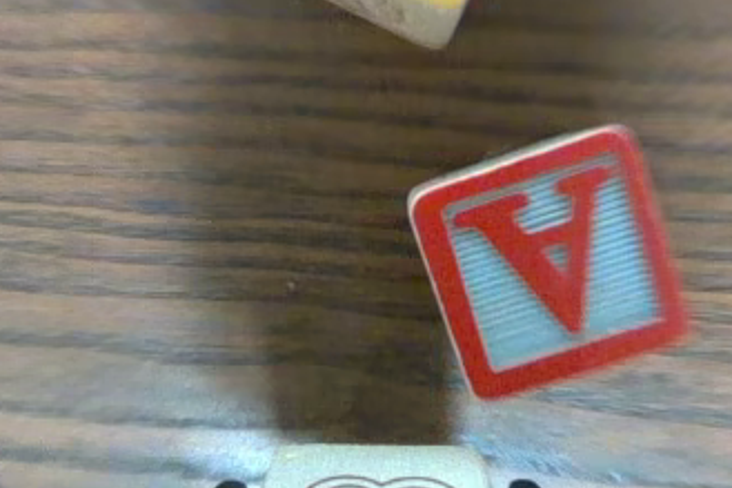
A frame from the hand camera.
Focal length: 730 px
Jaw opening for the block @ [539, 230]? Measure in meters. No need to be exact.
0.03 meters.
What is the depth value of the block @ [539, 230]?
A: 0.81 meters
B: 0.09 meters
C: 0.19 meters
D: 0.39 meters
B: 0.09 meters
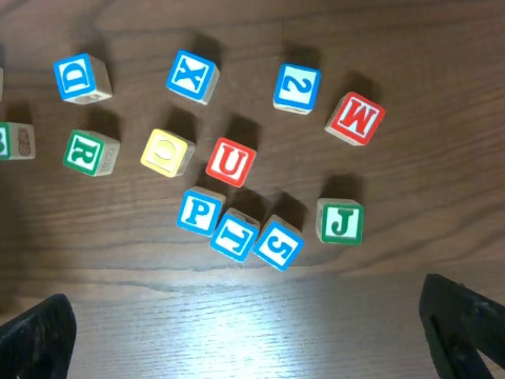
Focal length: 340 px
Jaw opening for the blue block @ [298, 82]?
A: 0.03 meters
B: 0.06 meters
A: 0.03 meters
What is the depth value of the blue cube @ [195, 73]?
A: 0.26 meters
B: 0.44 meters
A: 0.26 meters
